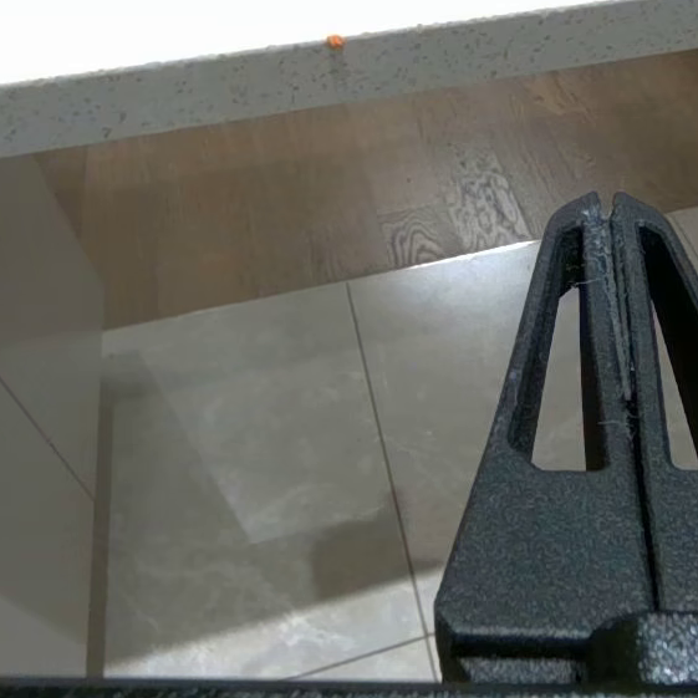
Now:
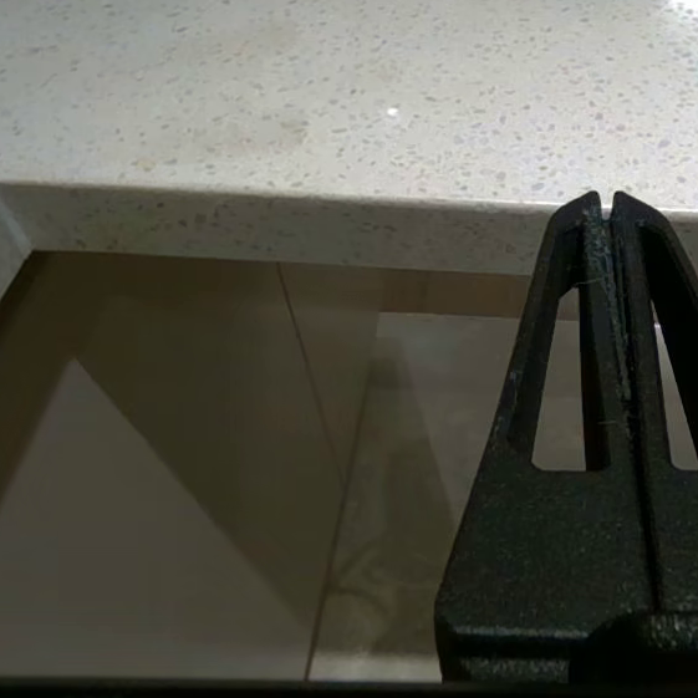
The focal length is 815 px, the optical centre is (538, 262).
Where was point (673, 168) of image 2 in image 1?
[125, 33]
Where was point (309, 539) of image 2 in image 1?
[57, 552]
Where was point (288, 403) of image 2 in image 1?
out of view
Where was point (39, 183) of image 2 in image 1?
out of view
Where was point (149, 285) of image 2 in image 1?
out of view
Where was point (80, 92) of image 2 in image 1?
out of view
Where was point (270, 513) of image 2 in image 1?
out of view
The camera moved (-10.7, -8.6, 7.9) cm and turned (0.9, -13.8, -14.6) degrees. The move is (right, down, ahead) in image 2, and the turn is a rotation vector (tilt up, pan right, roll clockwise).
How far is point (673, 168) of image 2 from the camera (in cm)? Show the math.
Match in image 1: (125, 33)
Lens distortion: small
With the camera's turn undone = (125, 33) rotated by (-0.9, 13.8, 14.6) degrees = (410, -2)
Disparity in x = 410 - 673 = -263 px
Pixels from centre = 410 - 538 = -128 px
Depth = (focal length * move right - pixels from centre * move ahead) / disparity = (815 * (-10.7) - (-128) * 7.9) / (-263) = (-8720.5 - (-1011.2)) / (-263) = -7709.3 / (-263) = 29.3 cm
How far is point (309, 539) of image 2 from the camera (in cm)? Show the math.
Match in image 1: (57, 552)
Lens distortion: small
With the camera's turn undone = (57, 552) rotated by (-0.9, 13.8, 14.6) degrees = (239, 440)
Disparity in y = 440 - 539 = -99 px
Pixels from centre = 440 - 262 = 178 px
Depth = (focal length * move down - pixels from centre * move ahead) / disparity = (815 * (-8.6) - 178 * 7.9) / (-99) = (-7009 - 1406.2) / (-99) = -8415.2 / (-99) = 85.0 cm
